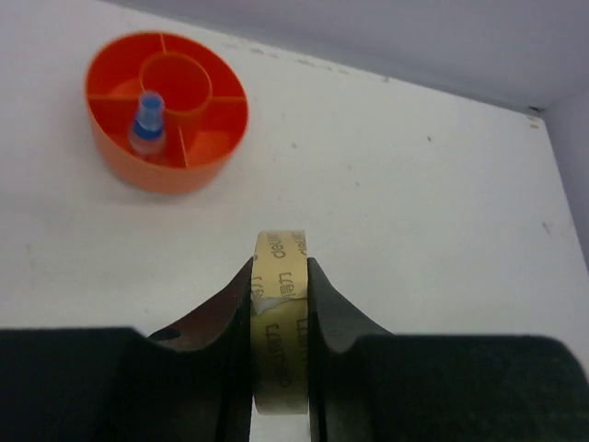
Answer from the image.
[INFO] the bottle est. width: 2.5 cm
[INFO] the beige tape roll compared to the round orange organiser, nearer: the beige tape roll
